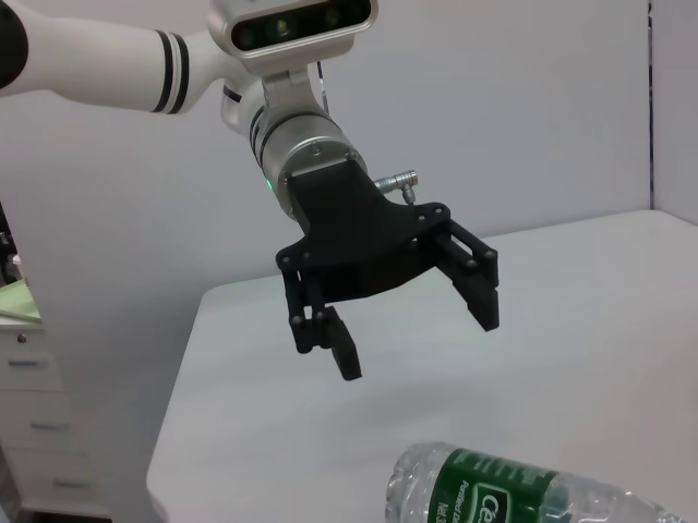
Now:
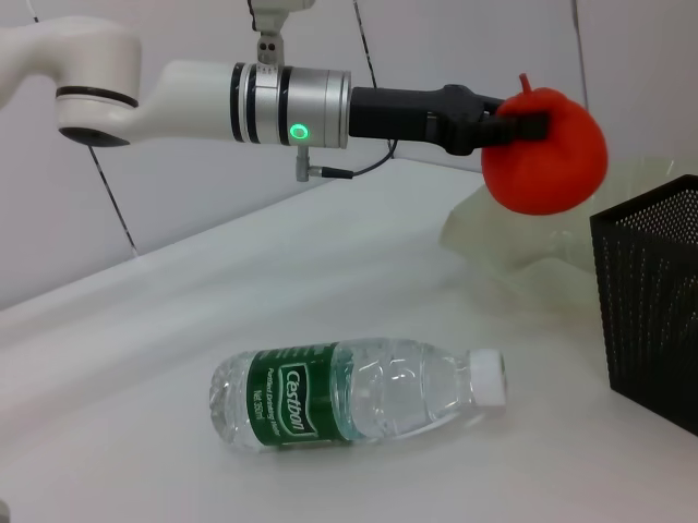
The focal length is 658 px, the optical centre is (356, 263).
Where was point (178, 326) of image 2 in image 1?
[373, 356]
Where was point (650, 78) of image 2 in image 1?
out of view
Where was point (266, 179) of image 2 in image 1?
[498, 205]
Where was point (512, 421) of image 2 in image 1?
out of view
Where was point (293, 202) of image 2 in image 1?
[523, 236]
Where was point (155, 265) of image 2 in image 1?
hidden
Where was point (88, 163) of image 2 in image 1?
hidden
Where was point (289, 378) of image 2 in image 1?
[485, 503]
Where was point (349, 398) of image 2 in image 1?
out of view
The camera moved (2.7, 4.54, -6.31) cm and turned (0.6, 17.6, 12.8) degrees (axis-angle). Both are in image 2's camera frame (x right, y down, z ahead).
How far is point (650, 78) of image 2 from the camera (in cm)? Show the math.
In image 1: out of view, so can't triangulate
Depth by eye ≈ 57.1 cm
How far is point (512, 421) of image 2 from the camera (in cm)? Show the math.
In image 1: out of view, so can't triangulate
Depth by eye ≈ 38.8 cm
